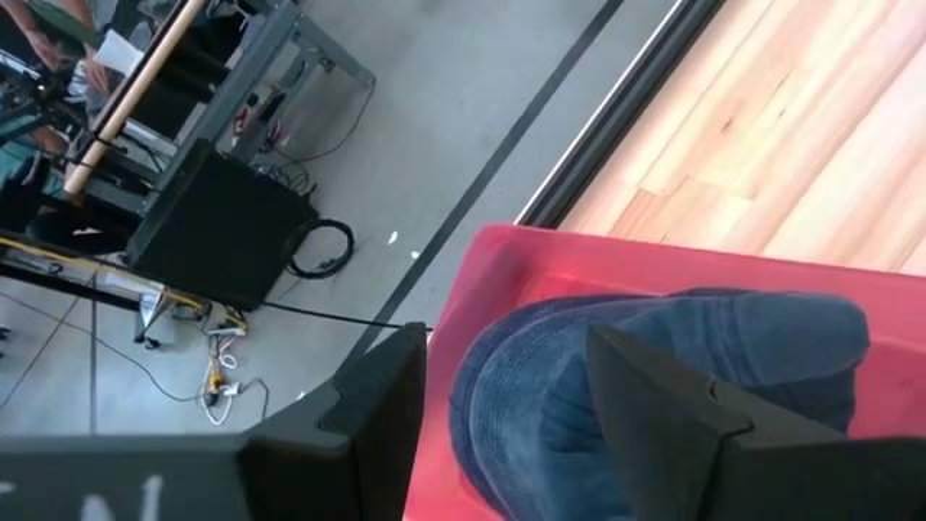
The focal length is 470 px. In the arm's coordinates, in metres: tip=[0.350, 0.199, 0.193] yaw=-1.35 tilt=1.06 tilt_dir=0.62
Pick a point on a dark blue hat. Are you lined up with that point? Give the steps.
Dark blue hat: pixel (536, 378)
Spot straight below the gripper: (701, 473)
Gap right in the image ≈ -0.051 m
Gap up in the image ≈ 0.037 m
Image right, in the arm's axes = (cos(yaw), sin(yaw)) = (cos(-1.35), sin(-1.35)) = (0.219, -0.976)
Image up, in the arm's axes = (-sin(yaw), cos(yaw)) = (0.976, 0.219)
Move = gap right × image right + gap up × image up = -0.051 × (0.219, -0.976) + 0.037 × (0.976, 0.219) = (0.025, 0.058) m
New position = tip + move = (0.350, 0.199) + (0.025, 0.058) = (0.375, 0.257) m
Distance to move = √(0.025² + 0.058²) = 0.063 m
Lined up (within 0.02 m)? 0.063 ≥ 0.02, so no
